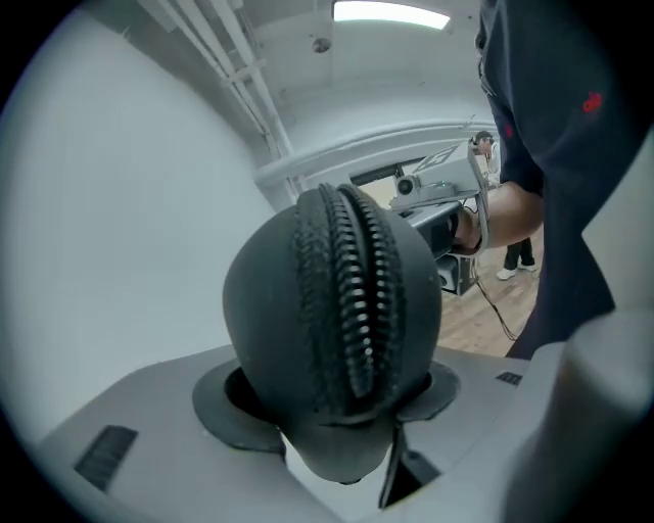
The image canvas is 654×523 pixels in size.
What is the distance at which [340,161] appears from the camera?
1.96 m

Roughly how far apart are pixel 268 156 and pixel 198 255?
1871 millimetres

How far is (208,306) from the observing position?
22.06 inches

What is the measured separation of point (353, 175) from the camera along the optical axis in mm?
2176

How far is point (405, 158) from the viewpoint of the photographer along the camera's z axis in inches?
85.29

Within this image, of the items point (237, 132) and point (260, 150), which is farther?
point (260, 150)

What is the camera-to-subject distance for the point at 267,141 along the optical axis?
1710 mm

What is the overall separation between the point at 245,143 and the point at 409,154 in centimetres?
255.5

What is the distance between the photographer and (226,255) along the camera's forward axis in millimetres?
806

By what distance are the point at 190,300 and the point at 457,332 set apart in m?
1.80

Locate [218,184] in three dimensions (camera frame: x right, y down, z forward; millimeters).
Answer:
(-798, -553, 908)

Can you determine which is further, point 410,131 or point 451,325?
point 410,131

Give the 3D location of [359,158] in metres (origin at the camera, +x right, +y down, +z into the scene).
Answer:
(0.450, -1.516, 2.025)

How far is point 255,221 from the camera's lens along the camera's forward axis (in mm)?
1358

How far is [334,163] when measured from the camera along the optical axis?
1950 millimetres

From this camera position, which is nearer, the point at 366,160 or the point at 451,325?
the point at 451,325

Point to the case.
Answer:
(332,348)

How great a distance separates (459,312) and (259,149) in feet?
10.15
